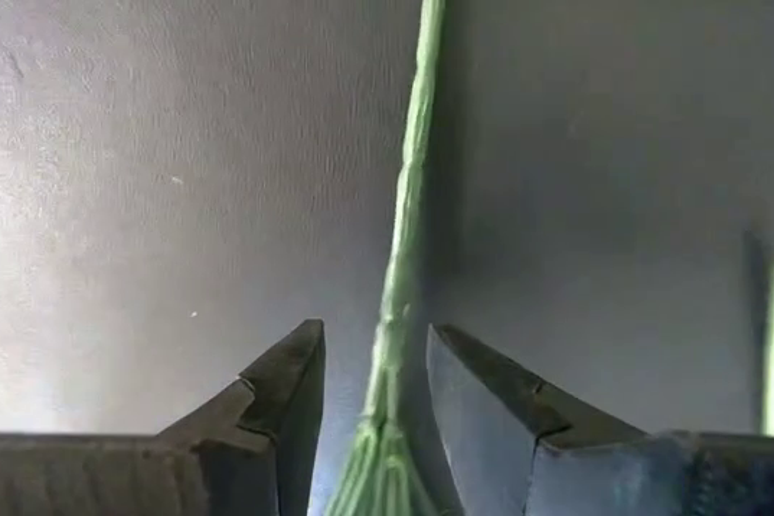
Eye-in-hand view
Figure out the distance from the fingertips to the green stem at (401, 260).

21 millimeters.

